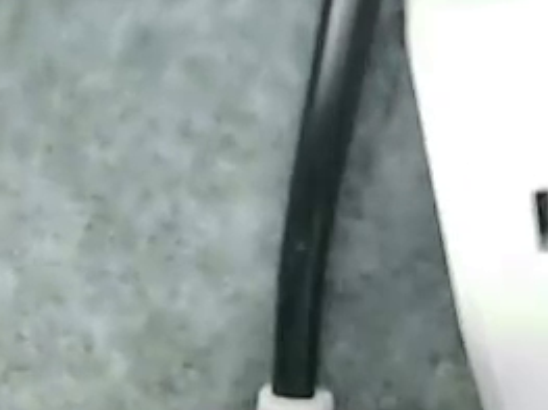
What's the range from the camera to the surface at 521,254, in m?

It's about 0.084 m away.

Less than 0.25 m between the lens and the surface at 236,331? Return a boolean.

true

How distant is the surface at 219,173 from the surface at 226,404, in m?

roughly 0.031 m

